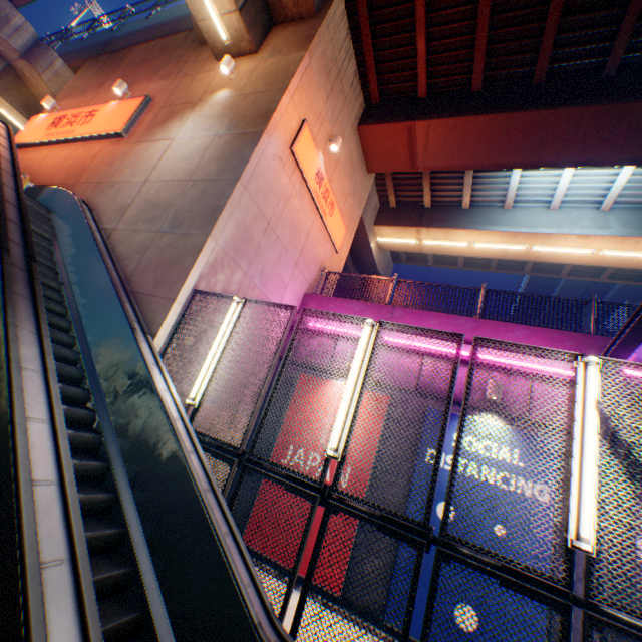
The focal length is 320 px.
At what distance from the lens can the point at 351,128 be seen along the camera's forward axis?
11641mm

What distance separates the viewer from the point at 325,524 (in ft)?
12.5

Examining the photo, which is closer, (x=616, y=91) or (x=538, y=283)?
(x=616, y=91)

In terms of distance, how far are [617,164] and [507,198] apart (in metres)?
4.11

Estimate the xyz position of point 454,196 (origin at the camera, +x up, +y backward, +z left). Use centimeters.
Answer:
(600, -1541, -643)

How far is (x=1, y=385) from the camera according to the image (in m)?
2.60

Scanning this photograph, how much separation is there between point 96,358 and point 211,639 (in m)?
4.18

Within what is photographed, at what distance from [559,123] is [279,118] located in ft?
28.0

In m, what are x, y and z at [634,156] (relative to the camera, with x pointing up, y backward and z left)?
(5.07, -9.93, -9.70)

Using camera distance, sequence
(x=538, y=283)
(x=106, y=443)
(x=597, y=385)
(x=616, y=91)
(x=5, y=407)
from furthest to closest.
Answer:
(x=538, y=283) → (x=616, y=91) → (x=106, y=443) → (x=597, y=385) → (x=5, y=407)

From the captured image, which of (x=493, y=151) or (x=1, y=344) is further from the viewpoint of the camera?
(x=493, y=151)

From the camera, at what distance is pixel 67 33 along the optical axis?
17719 millimetres

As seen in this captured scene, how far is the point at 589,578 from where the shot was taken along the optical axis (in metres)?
2.96

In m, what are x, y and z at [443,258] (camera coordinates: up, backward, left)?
(3.95, -20.23, -7.75)

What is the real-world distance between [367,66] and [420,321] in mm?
9324

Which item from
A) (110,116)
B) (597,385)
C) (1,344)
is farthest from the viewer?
(110,116)

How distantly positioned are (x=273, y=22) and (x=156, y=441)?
11856 millimetres

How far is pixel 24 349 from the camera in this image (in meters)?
2.99

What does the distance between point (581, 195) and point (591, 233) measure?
1702 millimetres

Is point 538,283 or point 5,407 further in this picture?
point 538,283

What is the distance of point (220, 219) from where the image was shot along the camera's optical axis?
6.63 m

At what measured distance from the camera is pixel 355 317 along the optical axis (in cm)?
487

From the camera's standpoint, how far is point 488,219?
583 inches
